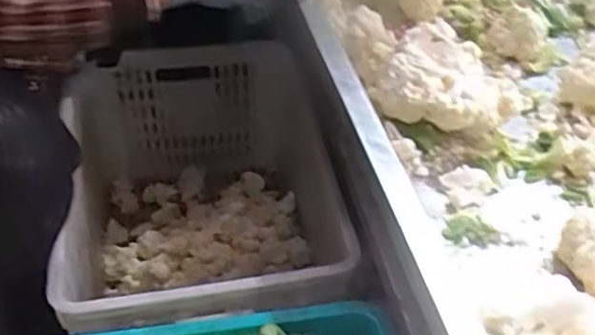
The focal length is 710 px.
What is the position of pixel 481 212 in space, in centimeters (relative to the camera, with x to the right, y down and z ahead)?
(19.3, 4.7, 72.7)

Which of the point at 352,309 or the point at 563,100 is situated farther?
the point at 563,100

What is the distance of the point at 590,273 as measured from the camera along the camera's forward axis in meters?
0.620

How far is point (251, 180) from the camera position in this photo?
125.5 centimetres

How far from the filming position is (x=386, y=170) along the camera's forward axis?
0.653 metres

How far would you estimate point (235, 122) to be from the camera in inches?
50.24

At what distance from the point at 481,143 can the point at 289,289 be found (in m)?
0.284

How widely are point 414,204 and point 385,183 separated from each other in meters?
0.034

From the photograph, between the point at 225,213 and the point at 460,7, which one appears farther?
the point at 225,213

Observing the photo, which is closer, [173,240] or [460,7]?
[460,7]

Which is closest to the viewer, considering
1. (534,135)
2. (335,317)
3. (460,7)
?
(335,317)

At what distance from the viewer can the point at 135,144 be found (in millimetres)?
1229

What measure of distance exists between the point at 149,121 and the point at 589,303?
0.856 metres

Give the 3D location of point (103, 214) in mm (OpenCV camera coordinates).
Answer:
(-324, 79, 1208)

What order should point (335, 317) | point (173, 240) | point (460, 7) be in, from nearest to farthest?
point (335, 317) < point (460, 7) < point (173, 240)

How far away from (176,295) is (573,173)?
46.4 cm

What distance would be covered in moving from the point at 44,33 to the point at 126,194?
0.556 metres

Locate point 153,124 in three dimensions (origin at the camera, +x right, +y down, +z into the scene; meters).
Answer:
(-0.246, -0.073, 1.230)

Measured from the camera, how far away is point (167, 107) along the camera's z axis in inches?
48.46

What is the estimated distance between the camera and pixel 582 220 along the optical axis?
26.04 inches

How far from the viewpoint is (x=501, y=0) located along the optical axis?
3.329 ft

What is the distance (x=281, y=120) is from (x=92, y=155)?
0.326 metres

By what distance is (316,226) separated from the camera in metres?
1.058
